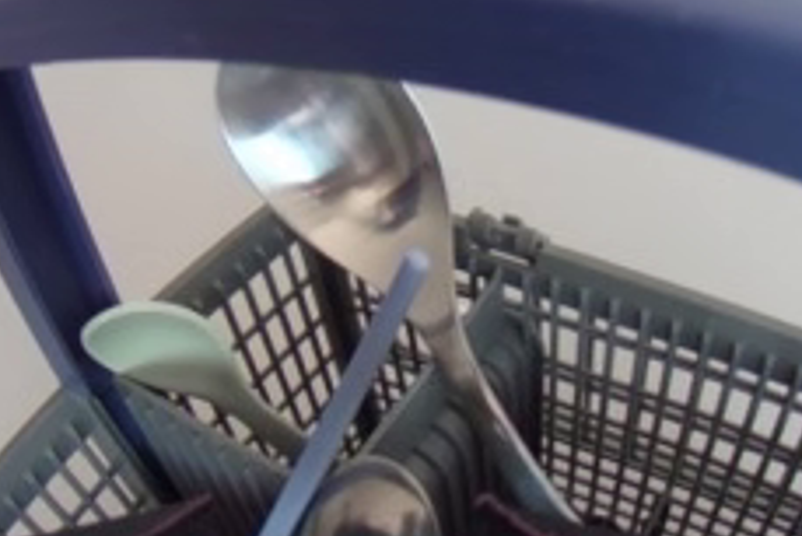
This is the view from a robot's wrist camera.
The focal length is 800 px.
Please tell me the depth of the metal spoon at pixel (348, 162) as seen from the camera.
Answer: Roughly 16.0 cm.
